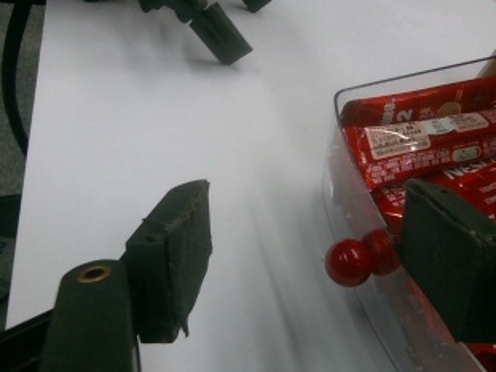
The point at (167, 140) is 0 millimetres above the work surface.
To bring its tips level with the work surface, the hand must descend 62 millimetres.
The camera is 151 millimetres above the work surface.
